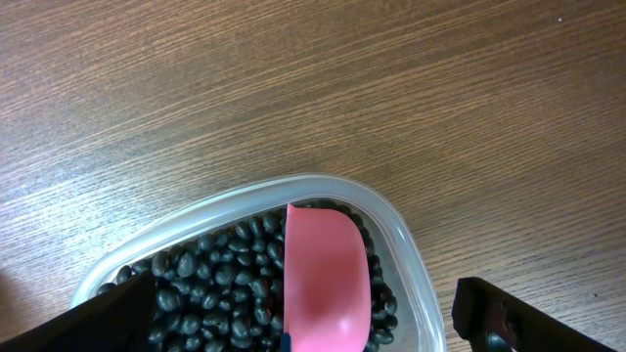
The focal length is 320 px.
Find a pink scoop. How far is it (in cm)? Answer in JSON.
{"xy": [327, 274], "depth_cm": 13.1}
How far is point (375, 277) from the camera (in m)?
0.167
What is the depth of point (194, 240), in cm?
15.3
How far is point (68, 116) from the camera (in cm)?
21.9
